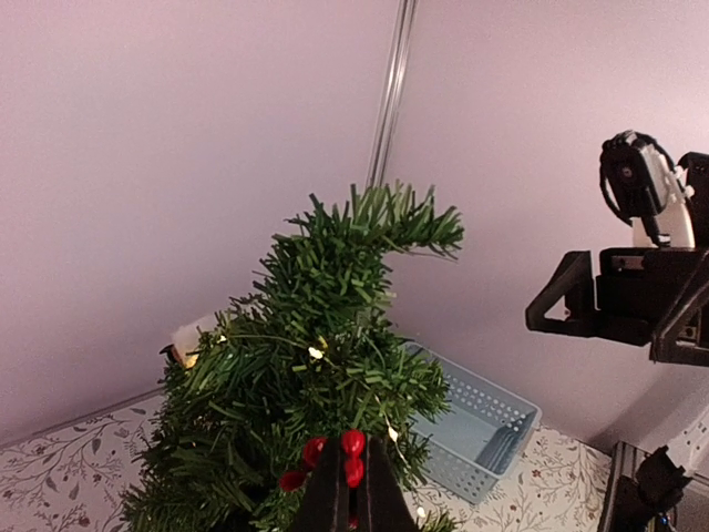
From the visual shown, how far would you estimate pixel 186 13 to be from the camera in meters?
0.41

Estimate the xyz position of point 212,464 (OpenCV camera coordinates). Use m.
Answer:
(-0.063, 0.093, 0.147)

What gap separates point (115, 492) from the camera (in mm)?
370

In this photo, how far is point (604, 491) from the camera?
47.7 centimetres

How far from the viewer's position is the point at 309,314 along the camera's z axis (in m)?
0.16

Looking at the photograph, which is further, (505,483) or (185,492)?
(505,483)

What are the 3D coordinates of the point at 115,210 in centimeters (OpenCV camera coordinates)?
(-32.5, -7.0, 45.0)

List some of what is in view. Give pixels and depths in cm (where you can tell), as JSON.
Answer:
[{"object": "needles", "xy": [321, 333]}, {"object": "berries", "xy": [350, 452], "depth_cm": 8.1}]

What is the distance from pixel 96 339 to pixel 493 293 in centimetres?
73.9

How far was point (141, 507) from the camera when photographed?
0.15 meters

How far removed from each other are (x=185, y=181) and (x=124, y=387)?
36.2cm

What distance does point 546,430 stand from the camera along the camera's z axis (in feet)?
2.08

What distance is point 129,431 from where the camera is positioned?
0.47 metres

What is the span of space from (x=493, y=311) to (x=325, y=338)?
0.68 metres

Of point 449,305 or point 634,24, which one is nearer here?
point 634,24

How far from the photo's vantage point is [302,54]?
59.6 centimetres

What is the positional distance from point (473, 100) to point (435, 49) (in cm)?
15.1

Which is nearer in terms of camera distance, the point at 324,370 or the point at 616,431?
the point at 324,370
